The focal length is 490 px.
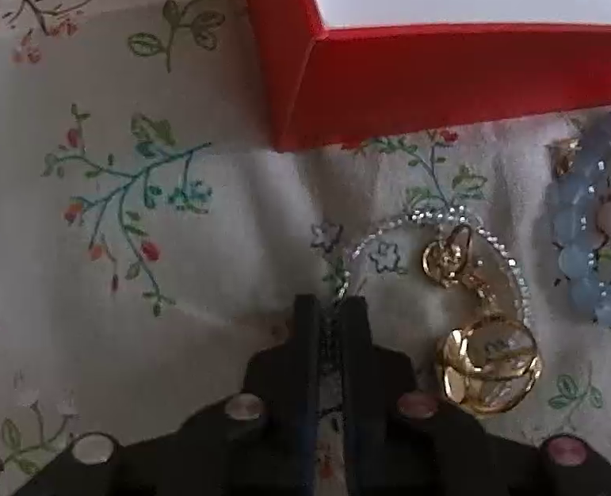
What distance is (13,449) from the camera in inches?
4.22

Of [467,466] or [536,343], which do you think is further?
[536,343]

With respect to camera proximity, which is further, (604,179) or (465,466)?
(604,179)

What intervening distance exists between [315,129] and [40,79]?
81mm

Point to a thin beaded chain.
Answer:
(422, 215)

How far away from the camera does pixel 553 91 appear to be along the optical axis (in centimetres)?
12.4

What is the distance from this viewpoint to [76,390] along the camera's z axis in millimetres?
113

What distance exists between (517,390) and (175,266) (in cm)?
10.3

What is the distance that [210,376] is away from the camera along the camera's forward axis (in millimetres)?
117

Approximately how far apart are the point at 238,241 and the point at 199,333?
0.083ft

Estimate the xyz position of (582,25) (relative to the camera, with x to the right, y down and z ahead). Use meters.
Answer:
(0.062, -0.048, 0.088)

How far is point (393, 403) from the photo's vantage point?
82 millimetres

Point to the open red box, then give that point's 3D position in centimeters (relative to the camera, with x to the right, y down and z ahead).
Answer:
[505,79], at (5.0, -4.1, 11.0)

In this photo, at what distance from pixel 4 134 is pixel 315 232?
9.3cm

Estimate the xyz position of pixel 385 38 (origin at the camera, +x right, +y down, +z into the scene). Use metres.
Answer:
(0.014, -0.037, 0.080)

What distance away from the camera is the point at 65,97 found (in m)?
0.119

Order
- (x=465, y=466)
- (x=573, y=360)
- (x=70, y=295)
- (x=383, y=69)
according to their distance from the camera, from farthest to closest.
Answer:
(x=573, y=360)
(x=70, y=295)
(x=383, y=69)
(x=465, y=466)

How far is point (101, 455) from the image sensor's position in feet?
0.223

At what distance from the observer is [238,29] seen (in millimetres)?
128

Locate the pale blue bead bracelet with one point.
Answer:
(609, 222)

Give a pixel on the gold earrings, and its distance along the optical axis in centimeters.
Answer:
(486, 352), 13.2 centimeters
